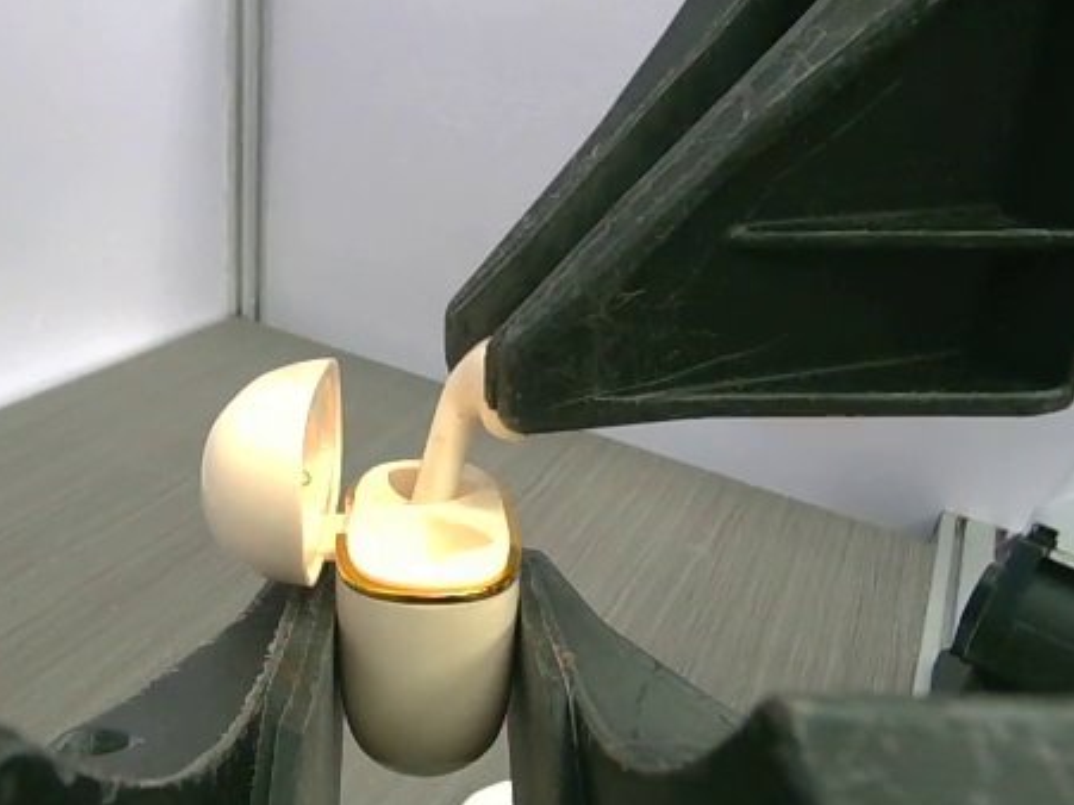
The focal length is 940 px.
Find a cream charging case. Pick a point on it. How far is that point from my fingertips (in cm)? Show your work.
Where the fingertips would meet: at (426, 567), depth: about 14.9 cm
Cream charging case: at (427, 572), depth: about 10.8 cm
Forward = object depth - fingertip depth = 10.8 - 14.9 = -4.1 cm
Right of the fingertips: about 0.1 cm
Down from the fingertips: about -0.4 cm
Distance = sqrt(forward^2 + right^2 + down^2) = sqrt((-4.1)^2 + 0.1^2 + (-0.4)^2) = 4.1 cm
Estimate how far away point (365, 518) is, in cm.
11.8
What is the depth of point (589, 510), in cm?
72.1
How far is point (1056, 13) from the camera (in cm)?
11.5
